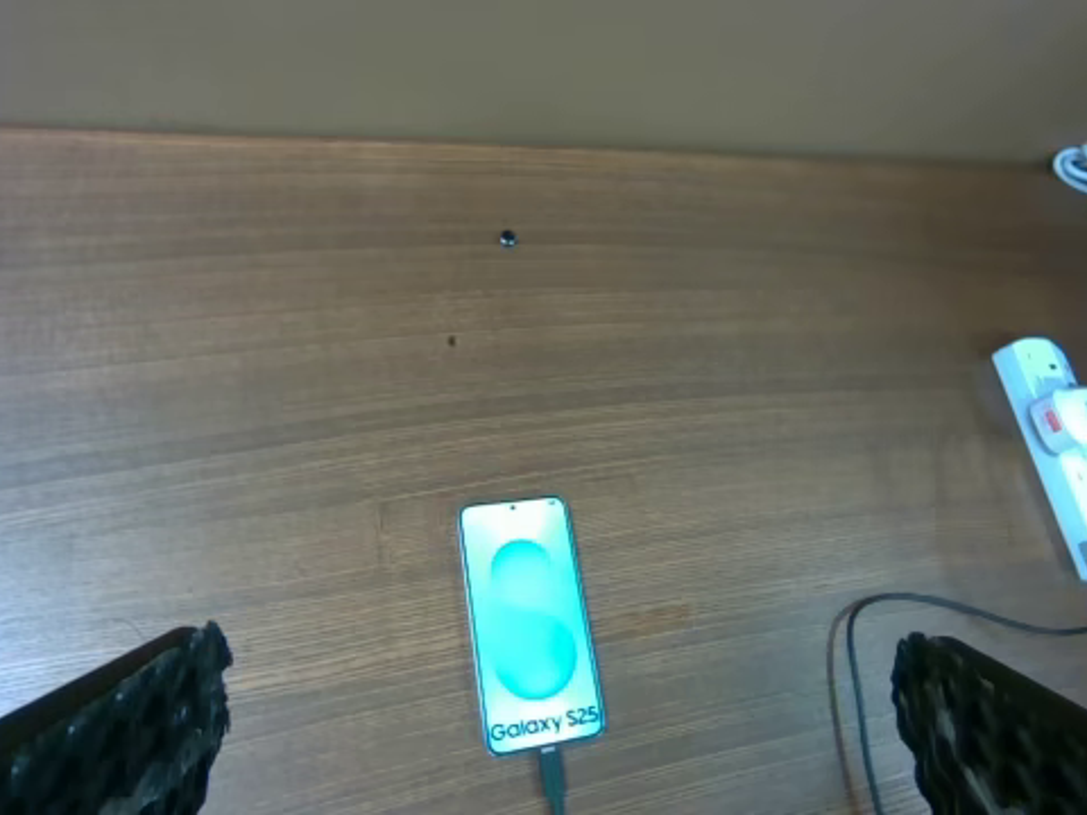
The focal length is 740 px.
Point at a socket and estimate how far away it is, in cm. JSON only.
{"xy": [1083, 485], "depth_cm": 57.9}
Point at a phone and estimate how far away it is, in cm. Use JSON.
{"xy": [535, 664], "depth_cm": 43.1}
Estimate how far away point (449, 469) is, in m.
0.469
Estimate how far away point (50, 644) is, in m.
0.377
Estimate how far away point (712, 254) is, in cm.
59.7
